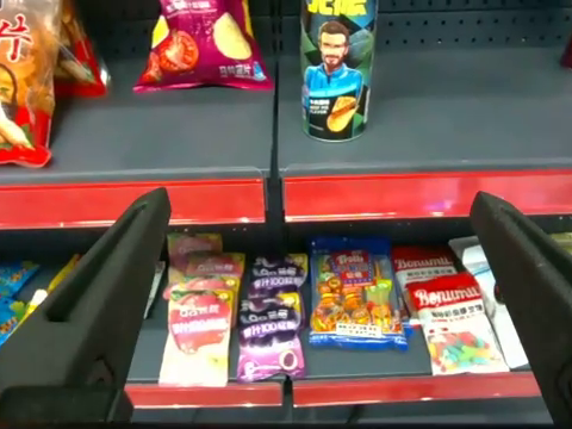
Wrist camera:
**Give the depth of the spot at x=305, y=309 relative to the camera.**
27.7 in.

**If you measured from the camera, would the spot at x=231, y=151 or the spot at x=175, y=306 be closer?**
The spot at x=231, y=151.

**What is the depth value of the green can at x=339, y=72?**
13.3 in.

